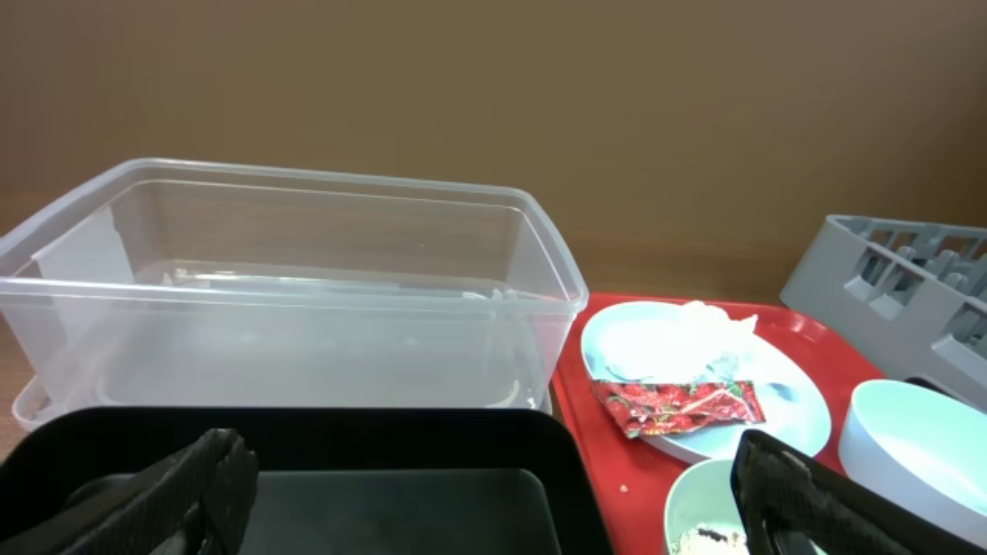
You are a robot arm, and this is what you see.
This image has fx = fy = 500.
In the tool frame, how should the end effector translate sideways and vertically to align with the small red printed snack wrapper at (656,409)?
Right: 4.3 in / down: 6.1 in
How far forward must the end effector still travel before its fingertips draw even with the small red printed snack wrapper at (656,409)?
7.6 in
